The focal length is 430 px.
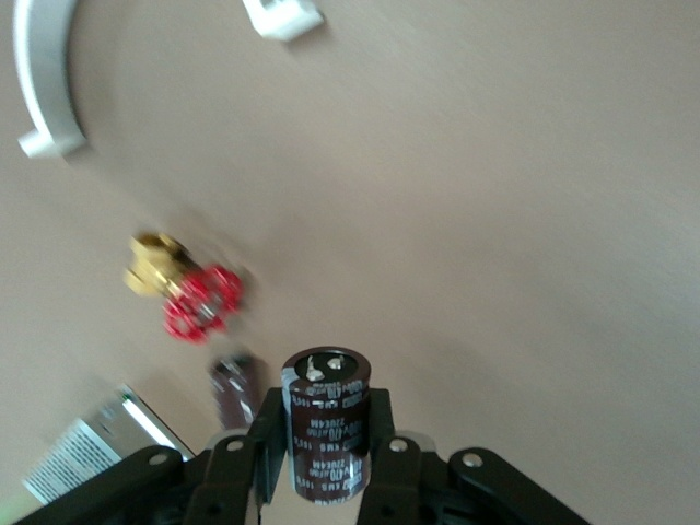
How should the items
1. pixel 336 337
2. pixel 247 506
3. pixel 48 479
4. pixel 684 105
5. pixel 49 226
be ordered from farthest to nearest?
pixel 48 479
pixel 49 226
pixel 336 337
pixel 684 105
pixel 247 506

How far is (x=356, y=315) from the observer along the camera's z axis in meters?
0.262

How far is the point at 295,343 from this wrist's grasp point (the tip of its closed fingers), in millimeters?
119

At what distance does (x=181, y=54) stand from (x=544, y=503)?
269mm

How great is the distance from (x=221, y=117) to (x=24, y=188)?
169 millimetres

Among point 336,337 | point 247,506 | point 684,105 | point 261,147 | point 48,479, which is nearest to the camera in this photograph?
point 247,506

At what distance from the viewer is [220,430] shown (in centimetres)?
32.0

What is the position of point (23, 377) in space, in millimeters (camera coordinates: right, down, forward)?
(-283, 95, 360)

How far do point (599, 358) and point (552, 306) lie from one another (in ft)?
0.130

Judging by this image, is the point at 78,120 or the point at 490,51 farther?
the point at 78,120

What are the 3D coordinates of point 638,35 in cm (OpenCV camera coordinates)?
(12.6, -10.3, 18.7)

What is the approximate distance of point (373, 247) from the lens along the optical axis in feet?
0.809

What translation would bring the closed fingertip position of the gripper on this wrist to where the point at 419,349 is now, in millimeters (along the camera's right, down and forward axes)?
(50, -12, 94)

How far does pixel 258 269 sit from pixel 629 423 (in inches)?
9.30

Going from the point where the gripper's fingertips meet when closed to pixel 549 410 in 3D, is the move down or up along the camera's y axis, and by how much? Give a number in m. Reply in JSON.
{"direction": "down", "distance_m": 0.023}

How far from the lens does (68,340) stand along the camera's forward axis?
13.15 inches

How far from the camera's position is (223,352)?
11.71 inches

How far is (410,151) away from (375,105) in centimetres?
3.0

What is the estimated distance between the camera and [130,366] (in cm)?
32.5

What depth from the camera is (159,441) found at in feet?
1.071

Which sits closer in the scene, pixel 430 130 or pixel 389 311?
pixel 430 130

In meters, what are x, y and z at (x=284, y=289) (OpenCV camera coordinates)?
(-0.043, 0.014, 0.269)

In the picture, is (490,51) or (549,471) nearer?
(490,51)

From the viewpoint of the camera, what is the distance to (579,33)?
0.192 meters

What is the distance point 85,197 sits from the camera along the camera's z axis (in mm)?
288

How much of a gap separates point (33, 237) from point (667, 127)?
402mm

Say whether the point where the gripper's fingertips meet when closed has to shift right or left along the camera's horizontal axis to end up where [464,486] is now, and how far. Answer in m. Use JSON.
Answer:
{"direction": "right", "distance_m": 0.038}
